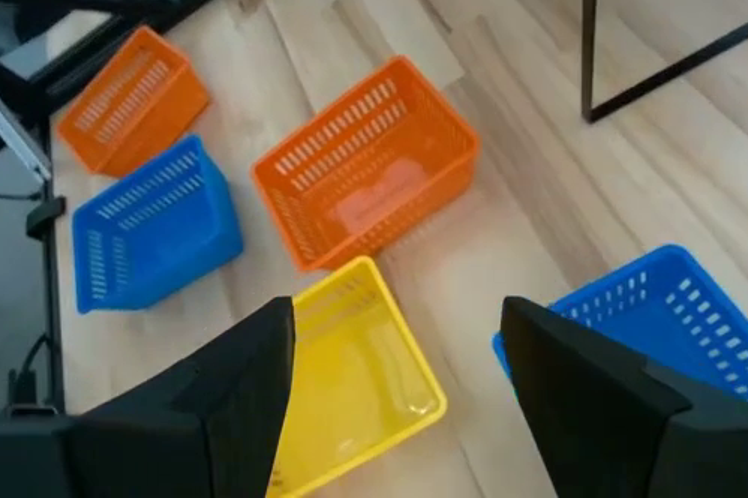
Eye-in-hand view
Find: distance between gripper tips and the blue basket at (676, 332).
approximately 10.2 inches

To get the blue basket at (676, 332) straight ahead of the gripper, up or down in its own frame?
down

